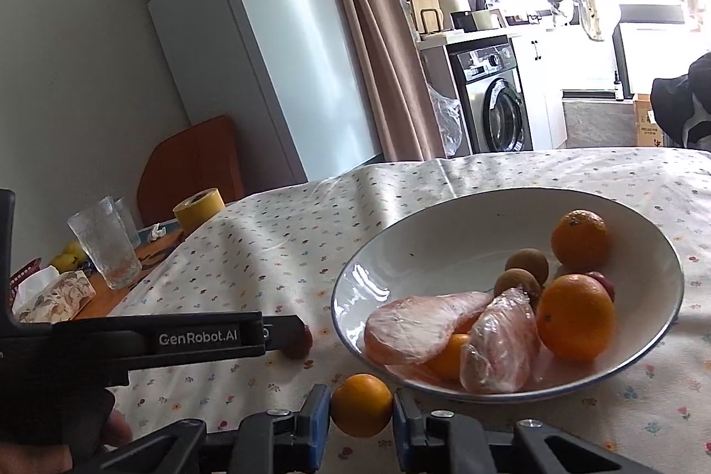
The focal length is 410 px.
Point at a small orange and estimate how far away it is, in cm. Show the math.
Location: (362, 413)
Endpoints: (361, 374), (361, 438)
Apparent size = 438 - 374 = 64 px
Real size ~ 2.0 cm
Depth = focal length * real size / apparent size = 410 * 2.0 / 64 = 12.8 cm
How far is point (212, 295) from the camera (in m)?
0.385
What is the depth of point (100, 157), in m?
1.098
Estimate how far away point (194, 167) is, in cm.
114.7
